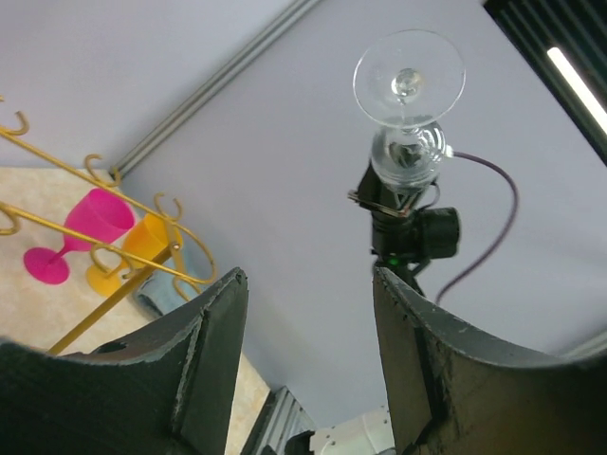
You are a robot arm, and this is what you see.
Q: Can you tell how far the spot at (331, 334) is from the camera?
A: Approx. 0.952 meters.
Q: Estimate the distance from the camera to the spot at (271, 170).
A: Approx. 0.919 meters.
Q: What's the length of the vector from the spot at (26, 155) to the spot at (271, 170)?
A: Approx. 0.499 meters.
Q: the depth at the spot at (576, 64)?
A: Approx. 2.653 meters.
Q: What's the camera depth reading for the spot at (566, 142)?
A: Approx. 0.808 meters.
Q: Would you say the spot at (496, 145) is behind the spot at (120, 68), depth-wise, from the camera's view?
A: Yes.
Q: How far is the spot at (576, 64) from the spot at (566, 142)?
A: Approx. 2.504 meters.
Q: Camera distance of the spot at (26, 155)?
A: Approx. 0.699 meters.
